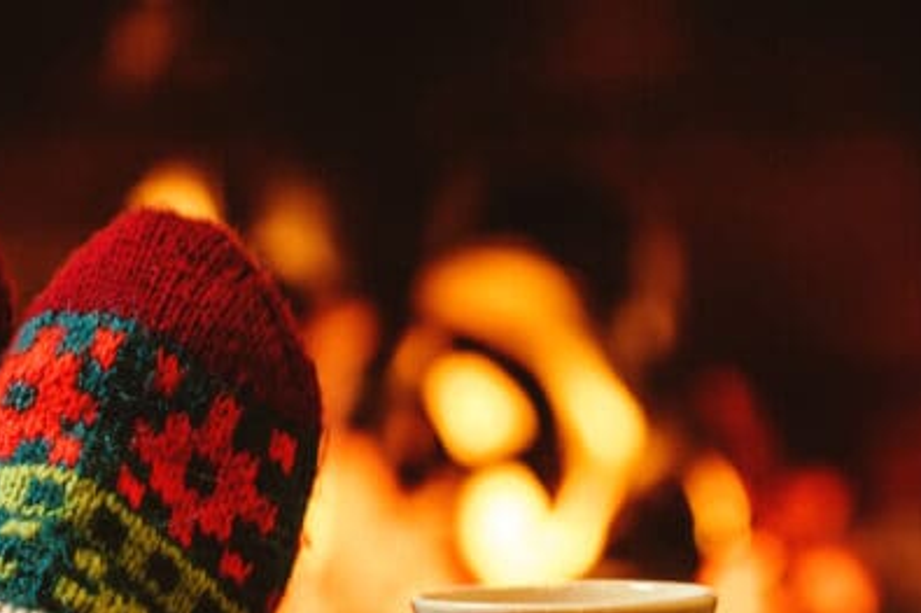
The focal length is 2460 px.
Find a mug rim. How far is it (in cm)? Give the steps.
Location: (570, 607)
Edge pixels: (413, 609), (714, 604)
Size in pixels = √((714 - 413)² + (609 - 604)²) = 301 px
Real size ≈ 8.1 cm
Distance from the camera = focal length × real size / size in pixels = 2460 × 8.1 / 301 = 66.2 cm
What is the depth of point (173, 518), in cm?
80.8
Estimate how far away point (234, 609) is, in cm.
81.2
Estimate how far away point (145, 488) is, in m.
0.807
